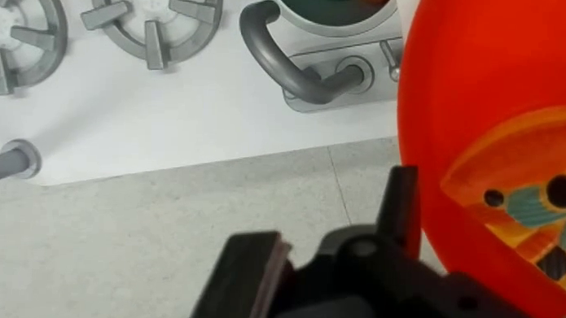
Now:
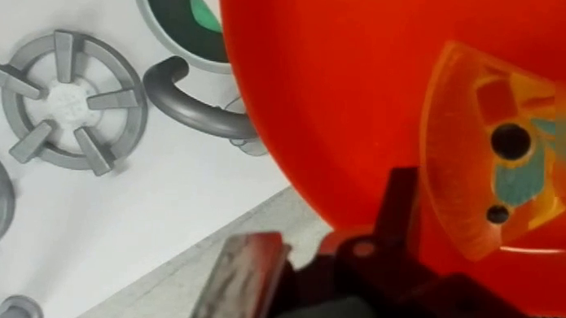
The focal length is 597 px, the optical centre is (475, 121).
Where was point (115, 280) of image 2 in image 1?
[119, 164]
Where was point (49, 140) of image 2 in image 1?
[119, 19]
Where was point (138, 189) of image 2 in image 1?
[177, 94]
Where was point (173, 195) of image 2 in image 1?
[205, 112]
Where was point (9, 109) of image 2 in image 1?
out of view
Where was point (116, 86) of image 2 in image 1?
out of view
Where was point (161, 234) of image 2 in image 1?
[179, 142]
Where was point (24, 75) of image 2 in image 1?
out of view
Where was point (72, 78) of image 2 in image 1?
out of view
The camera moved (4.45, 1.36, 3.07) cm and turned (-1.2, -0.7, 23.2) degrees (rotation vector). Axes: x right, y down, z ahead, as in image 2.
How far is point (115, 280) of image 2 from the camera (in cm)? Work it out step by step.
In image 1: (119, 164)
Lens distortion: small
With the camera's turn undone = (119, 164) rotated by (1.2, 0.7, -23.2) degrees = (173, 285)
Parallax in x = 173 - 115 = 58 px
Pixels from centre = 173 - 475 = -302 px
Depth = (focal length × move right - pixels from centre × move ahead) / parallax = (597 × 4.45 - (-302) × 3.07) / 58 = (2656.65 - (-927.14)) / 58 = 3583.79 / 58 = 61.8 cm
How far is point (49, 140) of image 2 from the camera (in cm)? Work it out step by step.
In image 1: (119, 19)
Lens distortion: small
With the camera's turn undone = (119, 19) rotated by (1.2, 0.7, -23.2) degrees = (114, 154)
Parallax in x = 114 - 49 = 65 px
Pixels from centre = 114 - 475 = -361 px
Depth = (focal length × move right - pixels from centre × move ahead) / parallax = (597 × 4.45 - (-361) × 3.07) / 65 = (2656.65 - (-1108.27)) / 65 = 3764.92 / 65 = 57.9 cm
